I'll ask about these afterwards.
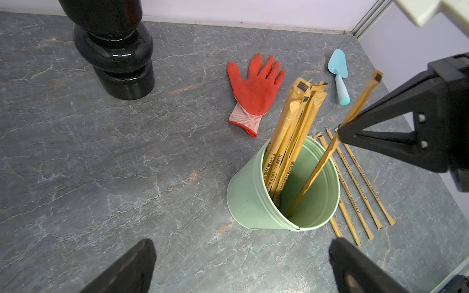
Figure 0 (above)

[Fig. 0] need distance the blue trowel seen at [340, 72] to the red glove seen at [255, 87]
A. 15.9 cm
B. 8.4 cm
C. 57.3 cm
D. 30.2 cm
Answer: D
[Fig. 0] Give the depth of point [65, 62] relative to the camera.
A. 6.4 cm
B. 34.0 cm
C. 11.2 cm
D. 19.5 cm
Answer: B
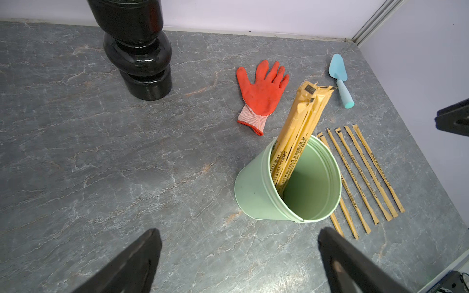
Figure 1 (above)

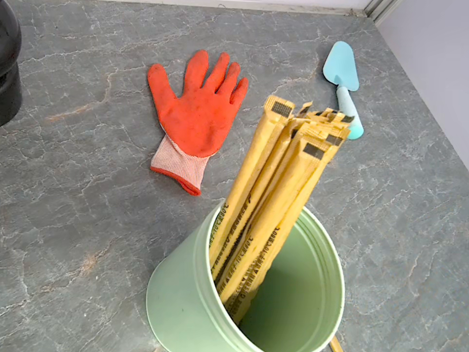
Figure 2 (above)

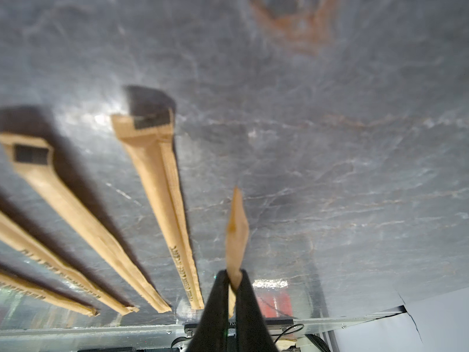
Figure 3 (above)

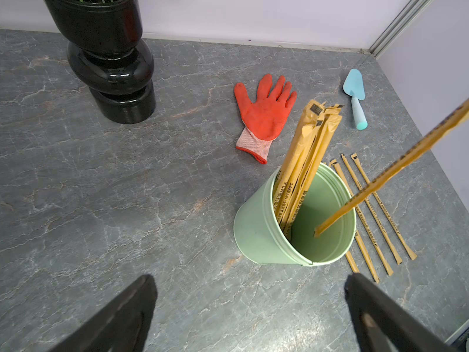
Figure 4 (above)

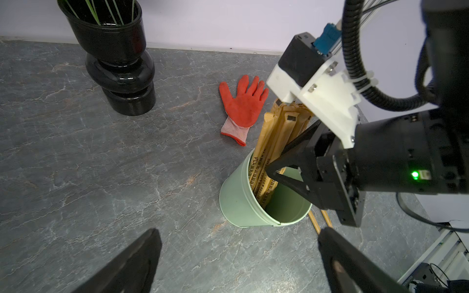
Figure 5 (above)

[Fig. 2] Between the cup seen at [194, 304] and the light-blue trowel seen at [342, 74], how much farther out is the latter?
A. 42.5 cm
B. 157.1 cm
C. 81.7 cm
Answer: A
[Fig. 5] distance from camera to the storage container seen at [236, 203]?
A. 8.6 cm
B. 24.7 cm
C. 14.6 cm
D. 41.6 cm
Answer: B
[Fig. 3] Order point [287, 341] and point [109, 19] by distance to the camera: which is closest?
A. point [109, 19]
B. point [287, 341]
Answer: A
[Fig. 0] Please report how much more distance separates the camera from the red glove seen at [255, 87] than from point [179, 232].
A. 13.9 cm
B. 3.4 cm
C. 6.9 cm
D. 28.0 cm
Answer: A
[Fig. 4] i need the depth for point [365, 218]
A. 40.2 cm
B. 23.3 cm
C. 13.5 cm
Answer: A
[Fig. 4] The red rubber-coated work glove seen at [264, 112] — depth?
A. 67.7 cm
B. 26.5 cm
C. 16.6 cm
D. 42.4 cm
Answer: D
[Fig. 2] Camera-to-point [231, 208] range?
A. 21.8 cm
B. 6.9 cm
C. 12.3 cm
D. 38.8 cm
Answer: A
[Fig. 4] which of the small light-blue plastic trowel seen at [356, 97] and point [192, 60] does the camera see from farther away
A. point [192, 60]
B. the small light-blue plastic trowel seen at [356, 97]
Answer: B
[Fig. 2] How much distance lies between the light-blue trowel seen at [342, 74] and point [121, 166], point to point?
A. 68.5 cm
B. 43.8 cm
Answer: B
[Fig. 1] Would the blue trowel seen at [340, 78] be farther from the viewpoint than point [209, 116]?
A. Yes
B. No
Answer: A
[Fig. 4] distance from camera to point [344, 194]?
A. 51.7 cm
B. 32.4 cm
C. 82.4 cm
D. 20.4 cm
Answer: D
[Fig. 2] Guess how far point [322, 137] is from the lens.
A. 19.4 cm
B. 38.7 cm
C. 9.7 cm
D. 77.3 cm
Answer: A
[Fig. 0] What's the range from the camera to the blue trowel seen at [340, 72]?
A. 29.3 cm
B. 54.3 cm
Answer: B
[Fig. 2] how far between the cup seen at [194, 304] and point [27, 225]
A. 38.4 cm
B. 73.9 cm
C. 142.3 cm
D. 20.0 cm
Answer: D
